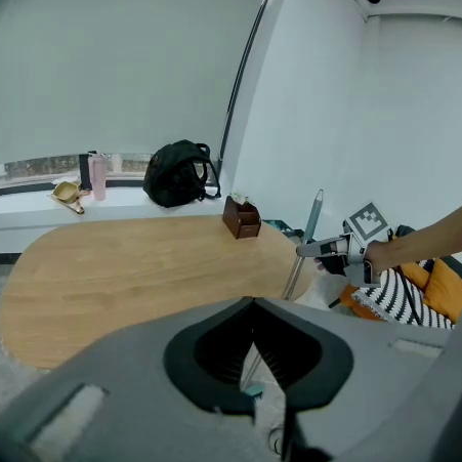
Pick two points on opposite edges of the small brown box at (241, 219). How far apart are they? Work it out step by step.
Actual span ≈ 15.1 cm
Edges: (237, 238), (246, 202)
Span in pixels = sqrt((246 - 237)^2 + (238 - 202)^2) = 37 px
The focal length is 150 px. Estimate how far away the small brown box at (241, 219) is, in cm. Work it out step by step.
Distance = focal length * actual span / span in pixels = 150 * 15.1 / 37 = 61.2 cm
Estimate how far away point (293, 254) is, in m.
0.59
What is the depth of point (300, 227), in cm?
160.9
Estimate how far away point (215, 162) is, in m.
1.08
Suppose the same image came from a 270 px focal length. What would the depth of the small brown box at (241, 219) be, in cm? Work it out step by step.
Distance = focal length * actual span / span in pixels = 270 * 15.1 / 37 = 110.2 cm
